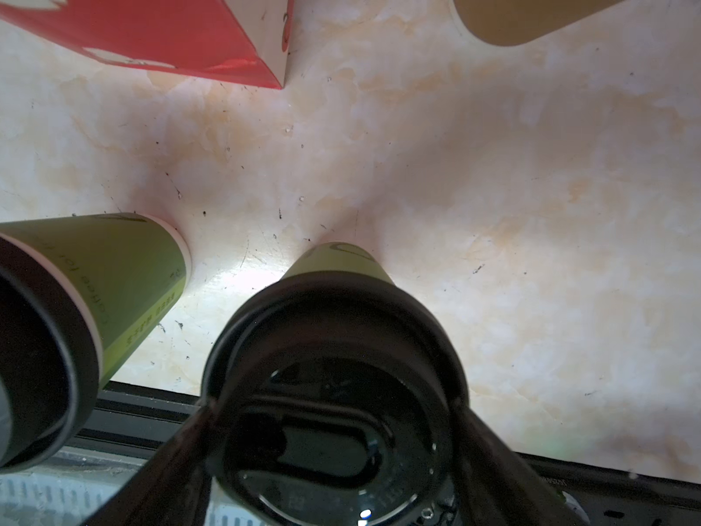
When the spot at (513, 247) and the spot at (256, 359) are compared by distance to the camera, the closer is the spot at (256, 359).
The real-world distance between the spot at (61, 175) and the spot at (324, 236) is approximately 0.176 meters.
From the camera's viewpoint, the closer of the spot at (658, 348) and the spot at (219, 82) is the spot at (219, 82).
